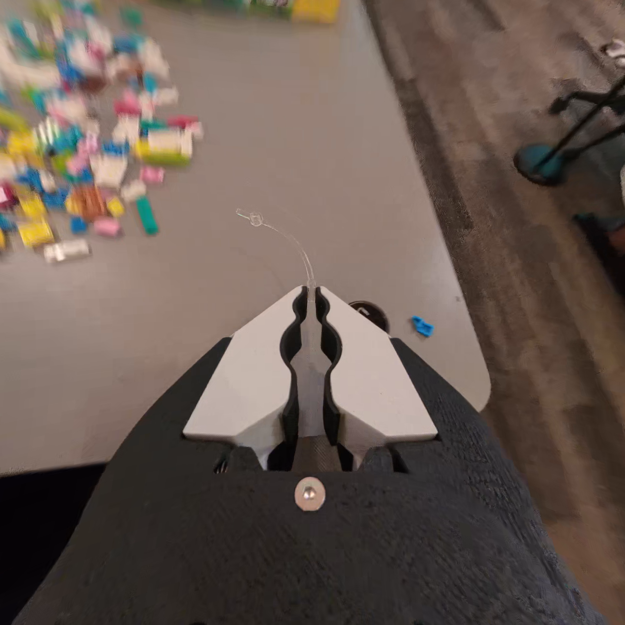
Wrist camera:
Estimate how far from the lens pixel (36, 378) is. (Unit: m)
0.149 m

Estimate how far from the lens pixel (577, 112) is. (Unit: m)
1.420 m

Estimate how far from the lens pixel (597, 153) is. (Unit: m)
1.311 m

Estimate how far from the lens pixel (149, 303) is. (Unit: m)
0.170 m

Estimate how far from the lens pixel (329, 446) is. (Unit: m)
0.175 m

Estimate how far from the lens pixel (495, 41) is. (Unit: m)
1.627 m

